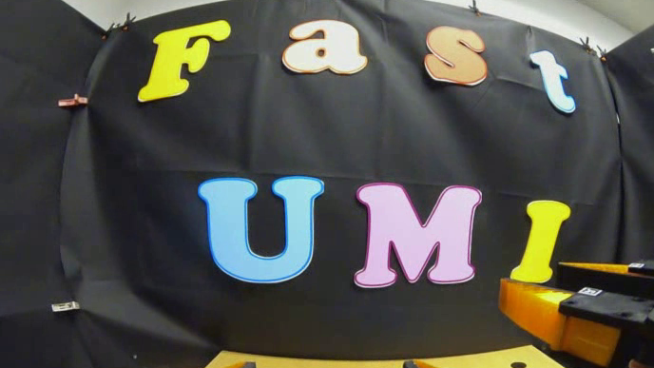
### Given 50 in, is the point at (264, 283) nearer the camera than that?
yes

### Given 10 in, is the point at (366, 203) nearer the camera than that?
no

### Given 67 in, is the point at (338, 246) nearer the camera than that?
yes

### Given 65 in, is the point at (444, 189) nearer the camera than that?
yes

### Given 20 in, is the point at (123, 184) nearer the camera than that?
no

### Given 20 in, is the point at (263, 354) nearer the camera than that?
no

